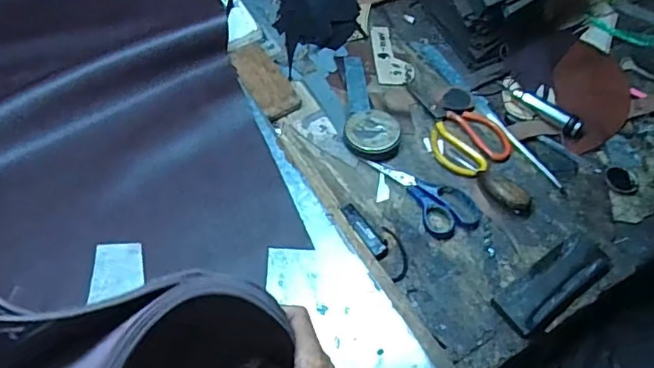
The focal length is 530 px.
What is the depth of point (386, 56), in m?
0.829
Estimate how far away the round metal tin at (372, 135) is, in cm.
72.4
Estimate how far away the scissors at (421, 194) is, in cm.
68.1
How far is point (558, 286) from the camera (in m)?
0.602
